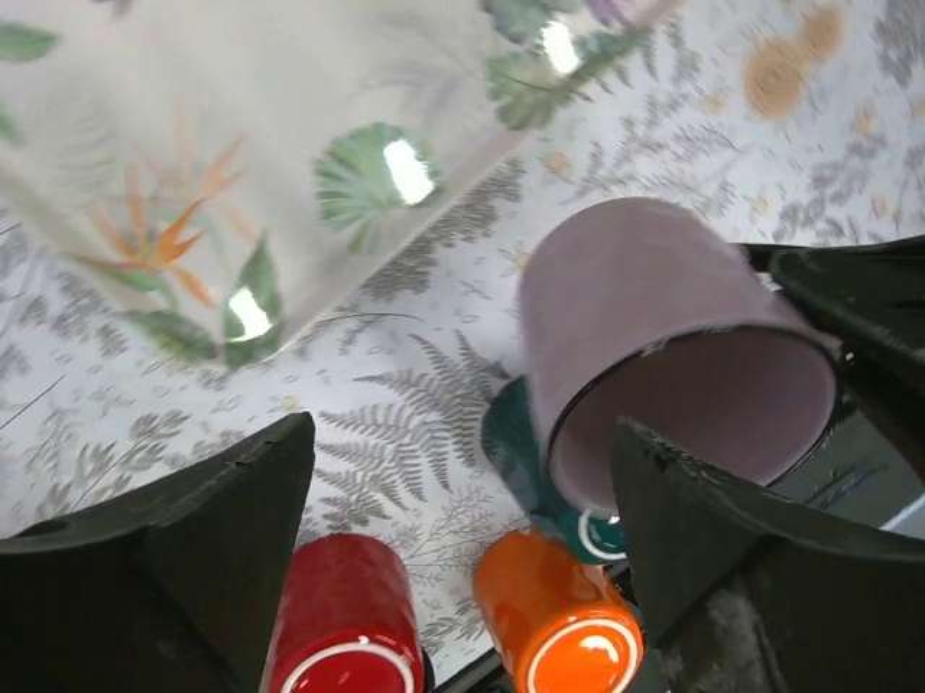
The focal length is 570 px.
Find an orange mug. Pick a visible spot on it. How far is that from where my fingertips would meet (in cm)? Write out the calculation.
Where the fingertips would meet: at (457, 425), depth ≈ 14.9 cm
Orange mug: at (564, 628), depth ≈ 31.7 cm
Forward = object depth - fingertip depth = 31.7 - 14.9 = 16.8 cm
Right of the fingertips ≈ 5.8 cm
Down from the fingertips ≈ 13.8 cm
Total distance = √(forward² + right² + down²) = √(16.8² + 5.8² + 13.8²) = 22.5 cm
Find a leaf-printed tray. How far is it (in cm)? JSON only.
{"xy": [229, 173], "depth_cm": 28.9}
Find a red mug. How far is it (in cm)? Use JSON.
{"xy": [344, 621], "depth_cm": 29.2}
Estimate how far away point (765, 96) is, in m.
0.354
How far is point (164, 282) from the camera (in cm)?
29.7
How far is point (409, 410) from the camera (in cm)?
35.3
